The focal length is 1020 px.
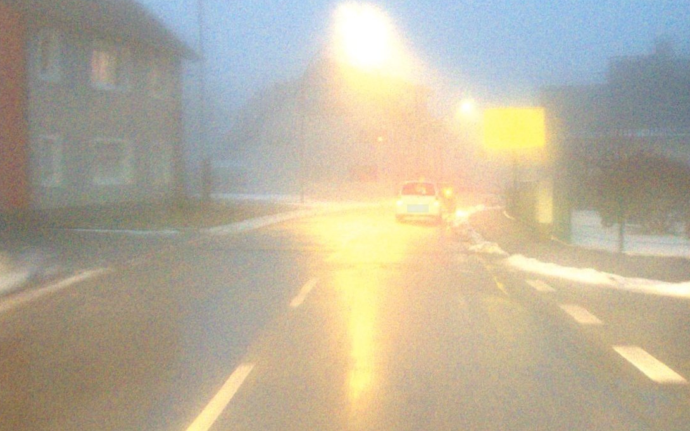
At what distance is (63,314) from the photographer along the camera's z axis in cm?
1090

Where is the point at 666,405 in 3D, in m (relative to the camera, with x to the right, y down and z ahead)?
(2.18, 1.23, 6.86)

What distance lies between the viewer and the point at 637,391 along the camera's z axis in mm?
7116

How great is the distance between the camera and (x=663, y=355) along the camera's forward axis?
27.7ft

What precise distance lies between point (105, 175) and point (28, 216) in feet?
18.3

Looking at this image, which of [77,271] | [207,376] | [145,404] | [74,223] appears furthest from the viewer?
[74,223]

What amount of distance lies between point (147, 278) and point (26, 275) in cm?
187

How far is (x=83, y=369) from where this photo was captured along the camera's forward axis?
801 centimetres

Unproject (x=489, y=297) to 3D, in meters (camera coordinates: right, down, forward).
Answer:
(6.65, 3.60, 46.76)

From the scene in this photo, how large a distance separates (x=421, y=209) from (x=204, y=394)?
27.5 metres

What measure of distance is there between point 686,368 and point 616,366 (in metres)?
0.54

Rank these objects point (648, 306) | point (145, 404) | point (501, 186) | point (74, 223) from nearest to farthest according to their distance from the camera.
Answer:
point (145, 404) → point (648, 306) → point (74, 223) → point (501, 186)

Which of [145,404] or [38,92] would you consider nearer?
[145,404]

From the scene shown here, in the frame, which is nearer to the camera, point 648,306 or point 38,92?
point 648,306

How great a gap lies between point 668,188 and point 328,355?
1645cm

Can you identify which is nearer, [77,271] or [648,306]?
[648,306]

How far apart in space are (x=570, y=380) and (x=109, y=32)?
26.4 meters

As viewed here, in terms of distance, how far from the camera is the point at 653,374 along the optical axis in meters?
7.67

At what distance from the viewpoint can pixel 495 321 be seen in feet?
153

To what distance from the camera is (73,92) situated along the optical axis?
2930cm

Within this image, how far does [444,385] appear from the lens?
7.30 metres

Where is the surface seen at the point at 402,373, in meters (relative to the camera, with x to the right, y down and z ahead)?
(0.44, 1.14, 7.77)

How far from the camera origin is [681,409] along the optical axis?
668 centimetres
